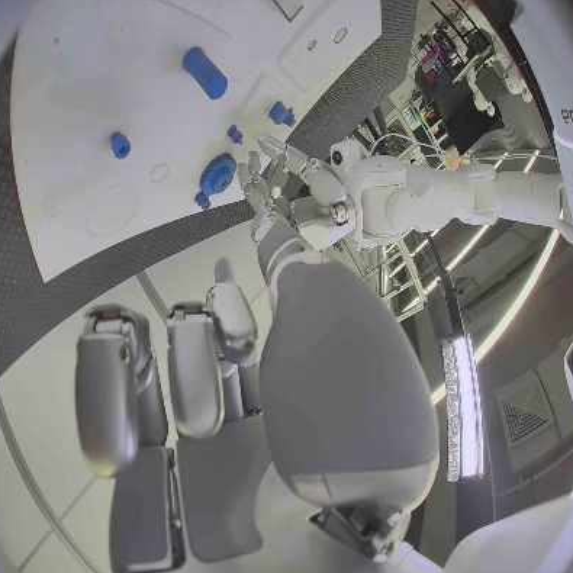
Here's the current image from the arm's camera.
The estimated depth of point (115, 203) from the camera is 15.4 cm.
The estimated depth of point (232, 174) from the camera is 27.8 cm.
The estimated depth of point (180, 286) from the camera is 111.9 cm.
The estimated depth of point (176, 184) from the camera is 22.2 cm.
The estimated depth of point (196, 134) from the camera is 18.1 cm.
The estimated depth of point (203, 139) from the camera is 19.8 cm.
